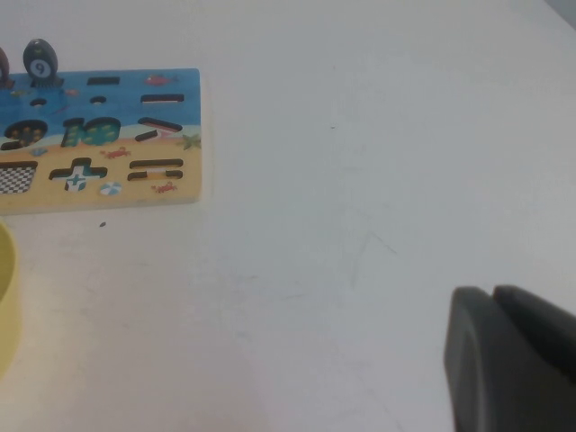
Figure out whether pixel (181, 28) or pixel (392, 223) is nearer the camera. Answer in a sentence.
Comparing pixel (392, 223) and pixel (181, 28), the smaller distance from the camera belongs to pixel (392, 223).

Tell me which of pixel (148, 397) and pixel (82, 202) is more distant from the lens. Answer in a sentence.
Seen from the camera, of pixel (148, 397) and pixel (82, 202) the further one is pixel (82, 202).

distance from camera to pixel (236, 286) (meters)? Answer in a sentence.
Pixel (236, 286) is at a depth of 0.300 meters.

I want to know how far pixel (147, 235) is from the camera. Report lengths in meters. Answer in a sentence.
From the lens, pixel (147, 235) is about 0.333 meters away.

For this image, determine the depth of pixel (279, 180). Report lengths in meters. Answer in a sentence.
The camera's distance to pixel (279, 180) comes out to 0.372 meters.

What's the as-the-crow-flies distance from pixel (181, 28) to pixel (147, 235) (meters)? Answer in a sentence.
The distance separating pixel (181, 28) and pixel (147, 235) is roughly 0.290 meters.

